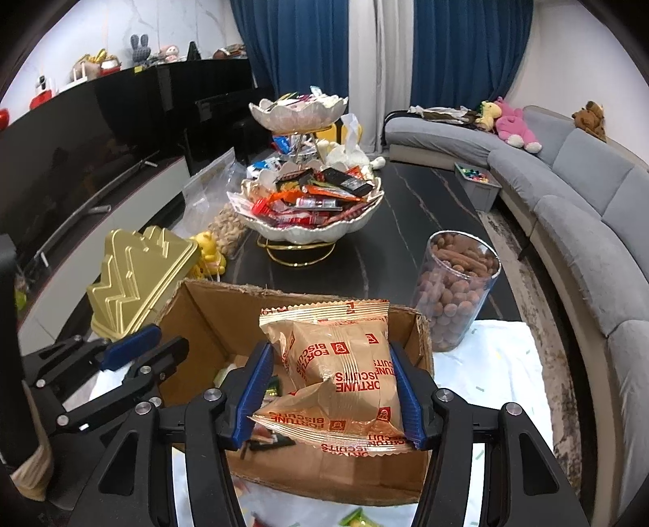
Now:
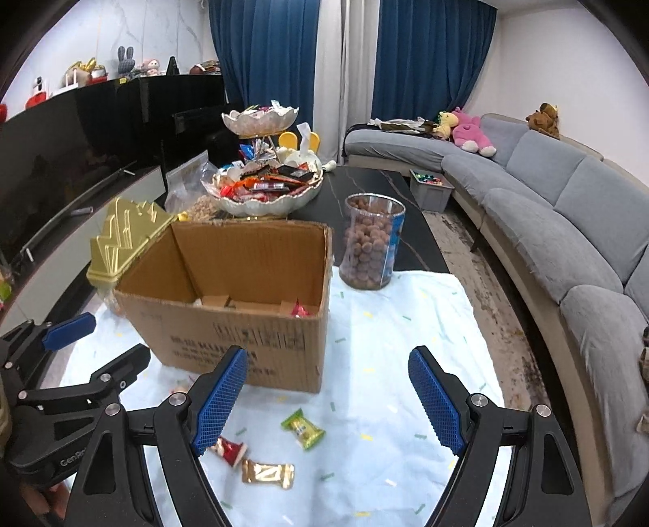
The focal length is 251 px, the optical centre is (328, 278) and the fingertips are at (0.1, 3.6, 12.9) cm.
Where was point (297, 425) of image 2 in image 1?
[356, 523]
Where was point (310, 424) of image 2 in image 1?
[371, 522]
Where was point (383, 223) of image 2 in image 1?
[476, 284]
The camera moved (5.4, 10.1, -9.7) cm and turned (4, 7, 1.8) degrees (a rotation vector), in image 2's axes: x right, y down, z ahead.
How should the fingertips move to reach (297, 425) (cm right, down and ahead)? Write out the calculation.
Match in image 1: (356, 523)
Lens distortion: too large to triangulate
Estimated depth ~ 24.3 cm
Right of the camera ~ -3.4 cm
Down from the camera ~ 16.3 cm
From the fingertips = (right, down, depth) - fingertips = (-3.4, 16.3, 24.3) - (0.1, 3.6, 12.9) = (-3.5, 12.7, 11.4) cm
Between the fingers? no
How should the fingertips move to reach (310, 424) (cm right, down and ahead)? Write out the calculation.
Match in image 1: (371, 522)
Lens distortion: too large to triangulate
Estimated depth ~ 24.7 cm
Right of the camera ~ -2.0 cm
Down from the camera ~ 16.4 cm
From the fingertips = (right, down, depth) - fingertips = (-2.0, 16.4, 24.7) - (0.1, 3.6, 12.9) = (-2.1, 12.8, 11.8) cm
Between the fingers? no
